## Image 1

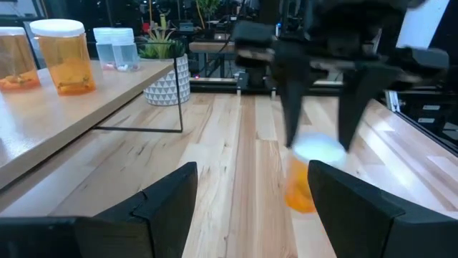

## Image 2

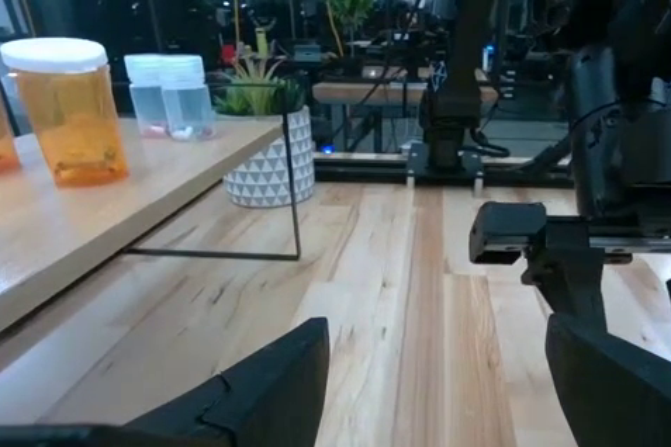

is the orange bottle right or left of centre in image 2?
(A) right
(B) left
B
